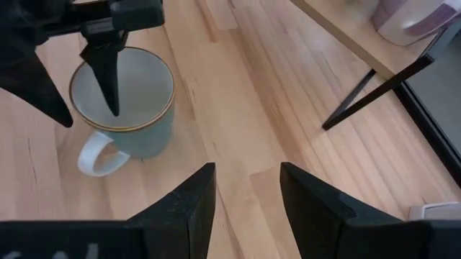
Q1. Looking at the image, is the teal mug at (127, 108) situated on the gripper's left or right?
A1. left

Q2. Looking at the image, is the white handle at (94, 160) situated on the gripper's left or right?
A2. left

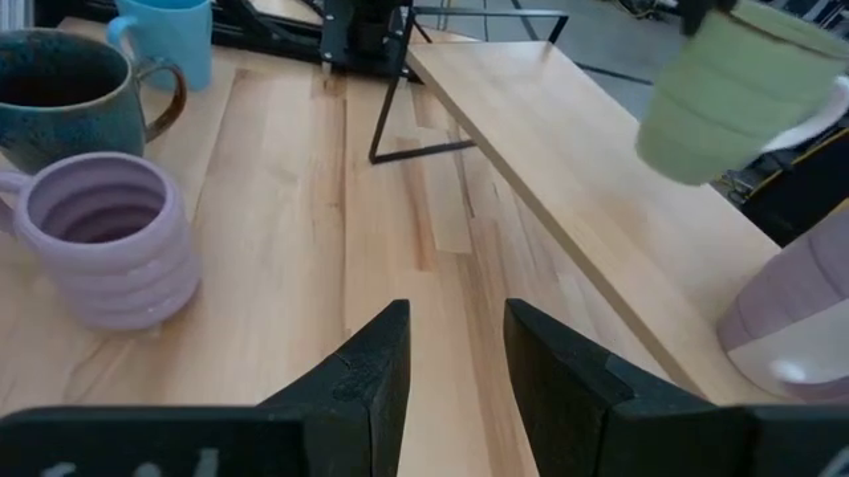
Q3. Looking at the image, is the mug at (723, 98) situated on the gripper's left or right?
A3. right

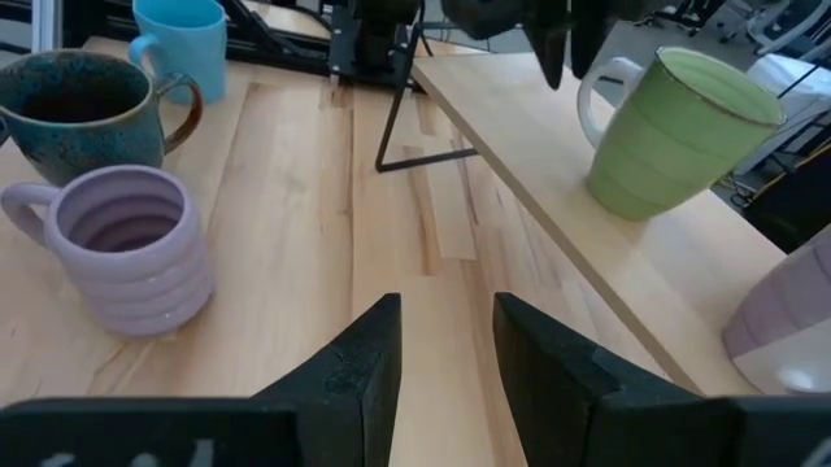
Q4. Looking at the image, is the brown mug at (85, 110) situated on the gripper's left or right?
A4. left

